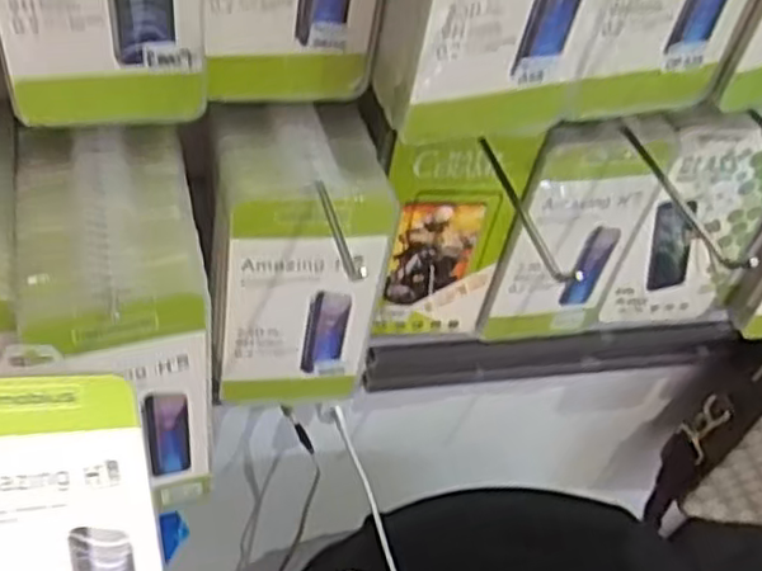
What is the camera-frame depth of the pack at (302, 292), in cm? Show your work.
Edge pixels: (314, 180), (314, 402)
True span across the line of sight: about 12.9 cm
Apparent span = 402 - 180 = 222 px
Focal length: about 860 px
Depth = focal length * true span / apparent span = 860 * 12.9 / 222 = 50.0 cm
